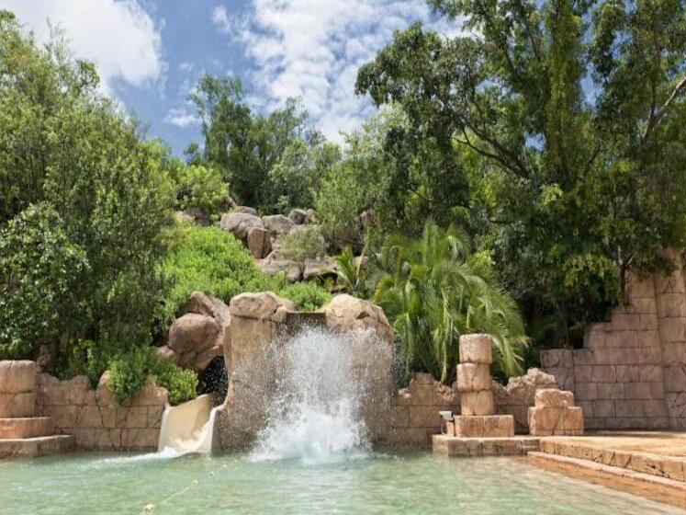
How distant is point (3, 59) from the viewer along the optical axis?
21487 mm

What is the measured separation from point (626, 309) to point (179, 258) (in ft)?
46.8

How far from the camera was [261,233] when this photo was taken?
26.5 meters

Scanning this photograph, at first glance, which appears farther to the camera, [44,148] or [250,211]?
[250,211]

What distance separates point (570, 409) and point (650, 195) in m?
5.28

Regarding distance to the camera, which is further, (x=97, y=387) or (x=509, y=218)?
(x=509, y=218)

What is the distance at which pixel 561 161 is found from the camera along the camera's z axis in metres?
14.8

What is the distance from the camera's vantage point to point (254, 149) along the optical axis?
136 ft

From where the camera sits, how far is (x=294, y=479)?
7.94 meters

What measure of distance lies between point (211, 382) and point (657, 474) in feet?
32.9

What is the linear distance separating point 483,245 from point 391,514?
38.3 ft

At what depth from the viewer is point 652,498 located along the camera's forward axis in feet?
20.7

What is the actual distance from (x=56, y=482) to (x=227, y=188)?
24.9 m

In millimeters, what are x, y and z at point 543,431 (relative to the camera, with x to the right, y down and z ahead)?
(3524, 3063, 11208)

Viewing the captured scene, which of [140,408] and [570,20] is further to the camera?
[570,20]

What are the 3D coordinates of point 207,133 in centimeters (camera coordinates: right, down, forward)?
(-916, -833, 4274)

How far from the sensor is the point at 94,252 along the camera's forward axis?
13.8 metres

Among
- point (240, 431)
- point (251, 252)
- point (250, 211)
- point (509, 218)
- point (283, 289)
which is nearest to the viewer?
point (240, 431)

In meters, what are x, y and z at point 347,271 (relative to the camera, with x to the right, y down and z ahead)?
(0.15, 0.47, 21.03)

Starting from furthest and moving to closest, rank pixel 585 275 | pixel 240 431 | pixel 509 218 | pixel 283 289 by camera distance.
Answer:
pixel 283 289 > pixel 509 218 > pixel 585 275 > pixel 240 431

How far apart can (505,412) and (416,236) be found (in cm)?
681

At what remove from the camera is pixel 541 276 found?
49.1 ft

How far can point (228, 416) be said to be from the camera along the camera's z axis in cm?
1136
